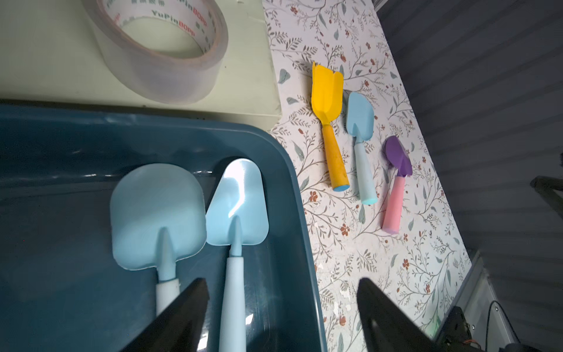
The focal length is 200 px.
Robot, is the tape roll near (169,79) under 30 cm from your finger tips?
Yes

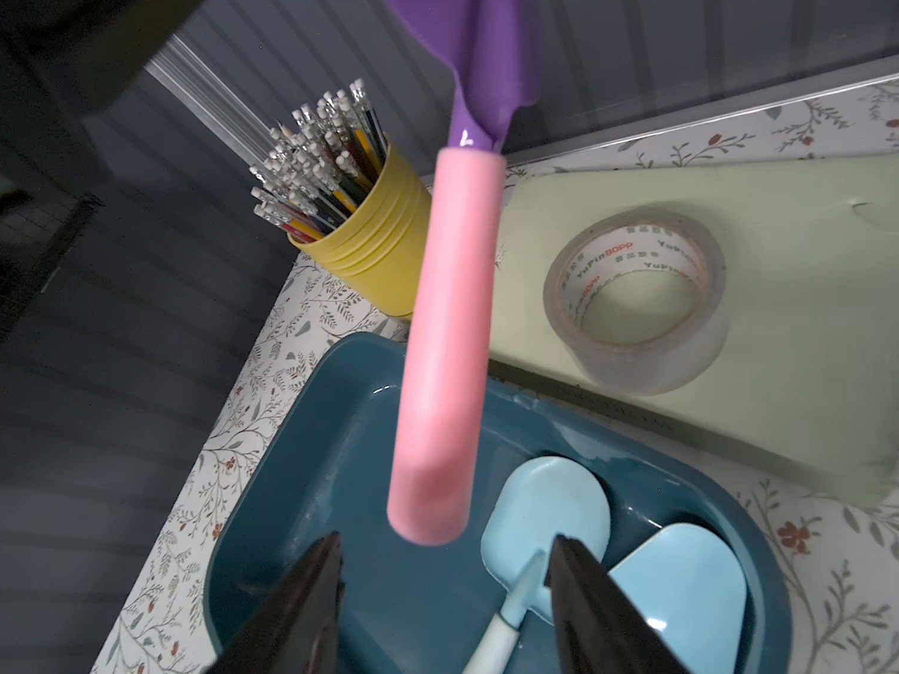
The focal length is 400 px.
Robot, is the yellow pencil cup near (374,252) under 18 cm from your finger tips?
No

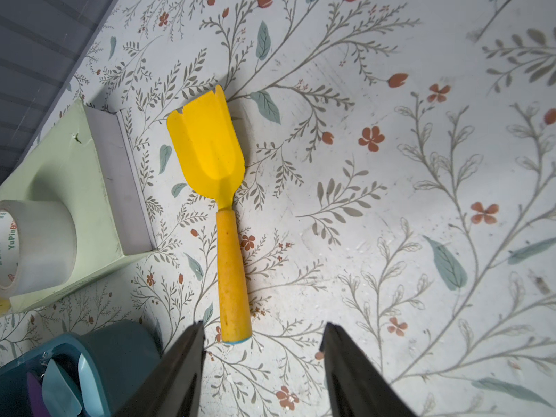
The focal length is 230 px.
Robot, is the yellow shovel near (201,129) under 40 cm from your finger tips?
Yes

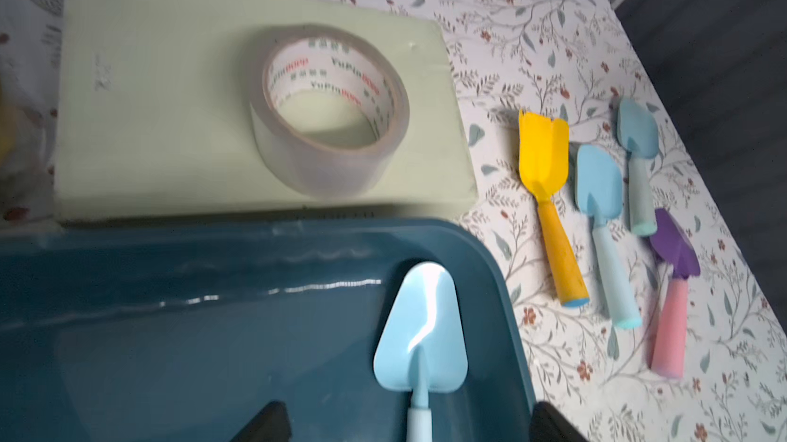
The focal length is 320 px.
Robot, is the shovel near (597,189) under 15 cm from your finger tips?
No

